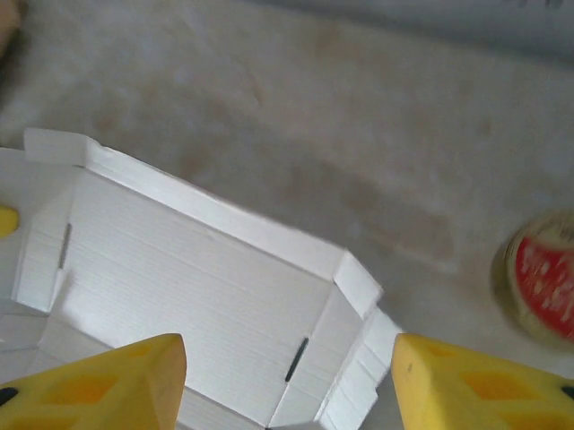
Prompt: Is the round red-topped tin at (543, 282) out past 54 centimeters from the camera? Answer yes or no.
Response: No

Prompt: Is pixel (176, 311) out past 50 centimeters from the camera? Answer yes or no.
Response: No

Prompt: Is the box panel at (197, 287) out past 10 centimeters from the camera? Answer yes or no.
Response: Yes

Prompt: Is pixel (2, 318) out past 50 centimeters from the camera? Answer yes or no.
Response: No

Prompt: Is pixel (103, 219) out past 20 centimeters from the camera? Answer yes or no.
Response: Yes

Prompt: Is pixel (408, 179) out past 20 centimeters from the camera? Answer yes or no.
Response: Yes

